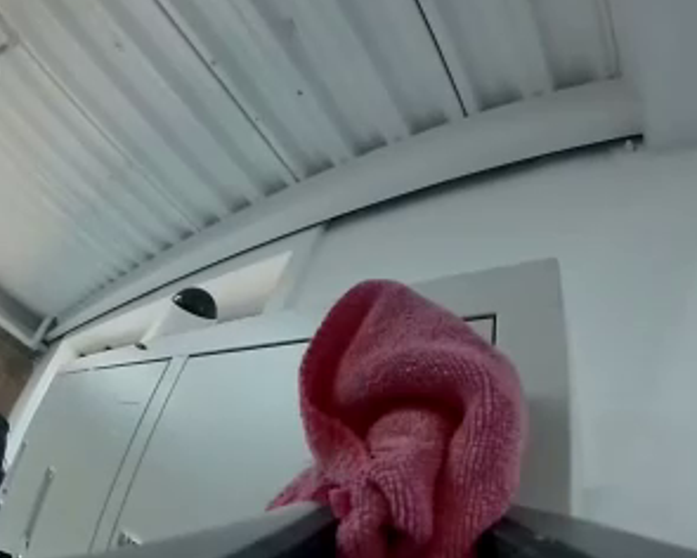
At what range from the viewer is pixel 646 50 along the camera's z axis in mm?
613

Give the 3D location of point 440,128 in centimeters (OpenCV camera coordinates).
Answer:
(29.4, -50.9, 114.4)

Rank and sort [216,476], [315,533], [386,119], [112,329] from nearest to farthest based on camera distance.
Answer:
1. [315,533]
2. [216,476]
3. [386,119]
4. [112,329]

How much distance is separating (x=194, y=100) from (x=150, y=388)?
4.423 ft

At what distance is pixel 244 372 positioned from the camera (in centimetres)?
23.9

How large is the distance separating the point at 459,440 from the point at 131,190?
212.7 centimetres

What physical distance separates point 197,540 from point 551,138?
111.2cm

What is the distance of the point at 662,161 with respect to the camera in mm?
691

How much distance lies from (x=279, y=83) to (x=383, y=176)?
0.50m

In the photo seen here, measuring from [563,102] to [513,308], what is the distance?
1047mm

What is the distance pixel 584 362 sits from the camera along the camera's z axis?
1.710 ft

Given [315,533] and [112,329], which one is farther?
[112,329]

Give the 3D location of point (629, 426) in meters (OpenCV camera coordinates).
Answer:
(0.422, 0.215, 0.408)

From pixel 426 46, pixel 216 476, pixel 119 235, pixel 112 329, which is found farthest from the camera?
pixel 112 329

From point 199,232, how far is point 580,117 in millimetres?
1776

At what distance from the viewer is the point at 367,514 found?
3.21 inches

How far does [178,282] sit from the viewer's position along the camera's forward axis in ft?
6.25

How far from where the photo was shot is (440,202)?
1076 mm

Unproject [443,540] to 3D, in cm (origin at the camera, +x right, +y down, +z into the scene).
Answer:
(2.3, 6.8, 7.6)

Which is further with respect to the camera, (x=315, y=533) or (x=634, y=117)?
(x=634, y=117)

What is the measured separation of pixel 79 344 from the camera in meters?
3.14

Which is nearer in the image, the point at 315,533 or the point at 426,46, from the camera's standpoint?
the point at 315,533

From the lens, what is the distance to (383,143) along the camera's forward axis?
4.151 ft
